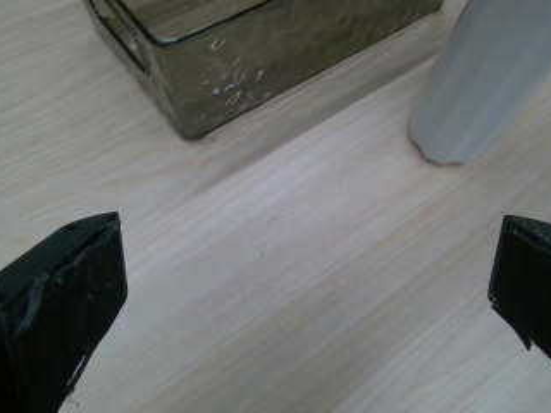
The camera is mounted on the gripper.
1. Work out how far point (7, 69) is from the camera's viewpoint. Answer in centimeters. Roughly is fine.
Close to 28 centimeters.
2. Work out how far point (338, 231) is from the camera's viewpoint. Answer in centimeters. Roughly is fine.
Close to 22 centimeters.
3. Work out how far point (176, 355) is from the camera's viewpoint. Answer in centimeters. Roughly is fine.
Close to 19 centimeters.
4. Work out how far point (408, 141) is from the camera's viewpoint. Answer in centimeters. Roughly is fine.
Close to 25 centimeters.
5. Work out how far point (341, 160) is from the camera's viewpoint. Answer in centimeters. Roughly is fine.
Close to 25 centimeters.
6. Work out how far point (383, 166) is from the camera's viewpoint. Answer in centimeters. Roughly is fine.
Close to 24 centimeters.
